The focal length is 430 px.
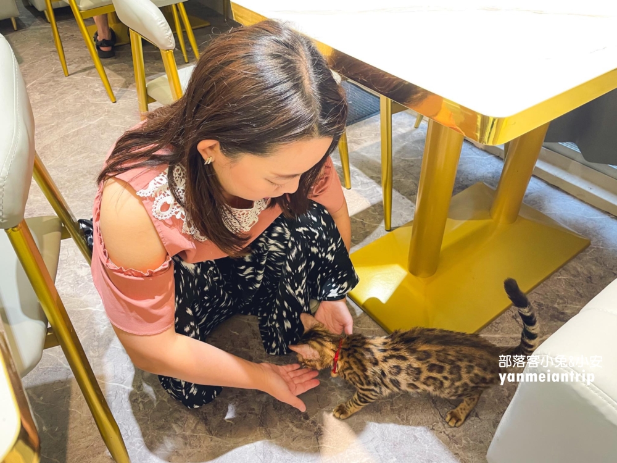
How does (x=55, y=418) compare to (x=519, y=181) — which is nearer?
(x=55, y=418)

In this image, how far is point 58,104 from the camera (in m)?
2.22

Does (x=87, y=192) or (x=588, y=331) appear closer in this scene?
(x=588, y=331)

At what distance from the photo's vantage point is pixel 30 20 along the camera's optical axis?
3.11m

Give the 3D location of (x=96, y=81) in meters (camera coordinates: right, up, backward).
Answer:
(-1.19, 0.84, -2.42)

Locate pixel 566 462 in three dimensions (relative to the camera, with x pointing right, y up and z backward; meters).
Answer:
(0.39, -0.35, -0.65)

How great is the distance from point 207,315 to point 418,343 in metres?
0.50

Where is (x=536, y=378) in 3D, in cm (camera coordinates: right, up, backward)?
(32, -21, -61)

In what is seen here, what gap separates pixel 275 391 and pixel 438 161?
64 cm

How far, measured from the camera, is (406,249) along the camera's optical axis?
1.37 m

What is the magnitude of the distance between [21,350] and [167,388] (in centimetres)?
40

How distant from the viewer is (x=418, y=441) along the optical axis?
38.8 inches

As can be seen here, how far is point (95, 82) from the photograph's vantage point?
2412 mm

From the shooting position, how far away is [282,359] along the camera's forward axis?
114 cm

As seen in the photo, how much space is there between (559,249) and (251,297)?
970 millimetres

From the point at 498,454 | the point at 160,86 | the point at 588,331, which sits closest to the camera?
the point at 588,331

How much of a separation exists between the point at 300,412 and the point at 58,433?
1.84 feet

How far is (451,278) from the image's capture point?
4.16ft

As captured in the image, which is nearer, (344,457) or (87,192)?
(344,457)

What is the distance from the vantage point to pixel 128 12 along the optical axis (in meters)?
1.41

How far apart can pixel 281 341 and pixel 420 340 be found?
13.8 inches

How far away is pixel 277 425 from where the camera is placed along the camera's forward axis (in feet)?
3.33

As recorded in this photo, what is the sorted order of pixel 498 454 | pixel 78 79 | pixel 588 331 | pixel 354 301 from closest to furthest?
pixel 588 331, pixel 498 454, pixel 354 301, pixel 78 79
